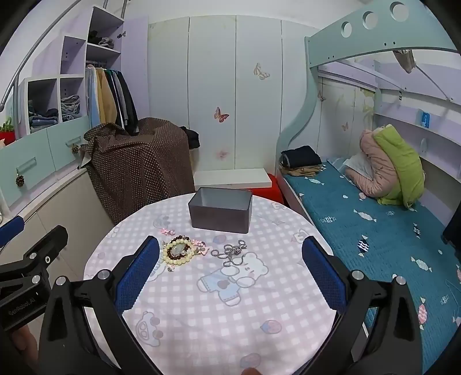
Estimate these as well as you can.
Q1. To push the brown dotted cloth @ (x=141, y=170) off the nearer of the photo's left and right edges, which side of it do I poke, left or right?
A1. right

Q2. If the brown dotted cloth @ (x=141, y=170) were pushed sideways toward the image's nearest edge, would it go left or right?
A2. left

